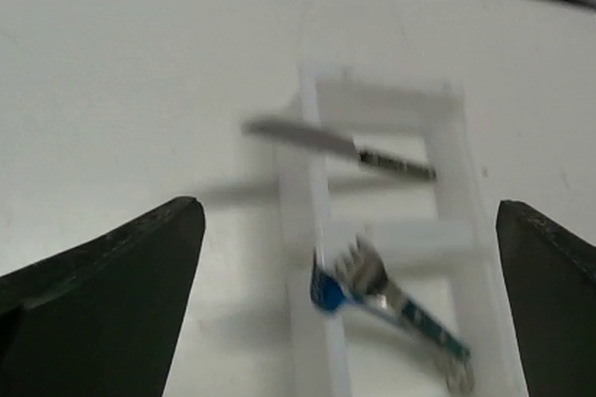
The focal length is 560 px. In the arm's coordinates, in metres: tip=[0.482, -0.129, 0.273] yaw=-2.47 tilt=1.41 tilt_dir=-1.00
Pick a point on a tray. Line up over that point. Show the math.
Tray: pixel (462, 177)
Where the gripper would land: (151, 344)
Gap right in the picture ≈ 0.214 m
Gap up in the picture ≈ 0.144 m
Picture right, in the arm's axes = (cos(yaw), sin(yaw)) = (cos(-2.47), sin(-2.47)) = (-0.783, -0.622)
Picture up, in the arm's axes = (-sin(yaw), cos(yaw)) = (0.622, -0.783)
Move = gap right * picture right + gap up * picture up = 0.214 * (-0.783, -0.622) + 0.144 * (0.622, -0.783) = (-0.078, -0.246) m
Target = tip + move = (0.482, -0.129) + (-0.078, -0.246) = (0.404, -0.375) m
Distance to move = sqrt((-0.078)^2 + (-0.246)^2) = 0.258 m
Lined up before moving (within 0.02 m)? 0.258 >= 0.02, so no
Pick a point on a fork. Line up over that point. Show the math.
Fork: pixel (380, 295)
Where the gripper would land: (151, 344)
Gap right in the picture ≈ 0.118 m
Gap up in the picture ≈ 0.028 m
Picture right, in the arm's axes = (cos(yaw), sin(yaw)) = (cos(-2.47), sin(-2.47)) = (-0.783, -0.622)
Picture up, in the arm's axes = (-sin(yaw), cos(yaw)) = (0.622, -0.783)
Move = gap right * picture right + gap up * picture up = 0.118 * (-0.783, -0.622) + 0.028 * (0.622, -0.783) = (-0.075, -0.095) m
Target = tip + move = (0.482, -0.129) + (-0.075, -0.095) = (0.407, -0.224) m
Distance to move = sqrt((-0.075)^2 + (-0.095)^2) = 0.121 m
Lined up before moving (within 0.02 m)? 0.121 >= 0.02, so no
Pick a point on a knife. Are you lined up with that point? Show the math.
Knife: pixel (340, 145)
Where the gripper would land: (151, 344)
Gap right in the picture ≈ 0.082 m
Gap up in the picture ≈ 0.120 m
Picture right, in the arm's axes = (cos(yaw), sin(yaw)) = (cos(-2.47), sin(-2.47)) = (-0.783, -0.622)
Picture up, in the arm's axes = (-sin(yaw), cos(yaw)) = (0.622, -0.783)
Move = gap right * picture right + gap up * picture up = 0.082 * (-0.783, -0.622) + 0.120 * (0.622, -0.783) = (0.010, -0.145) m
Target = tip + move = (0.482, -0.129) + (0.010, -0.145) = (0.492, -0.274) m
Distance to move = sqrt(0.010^2 + (-0.145)^2) = 0.145 m
Lined up (within 0.02 m)? 0.145 >= 0.02, so no
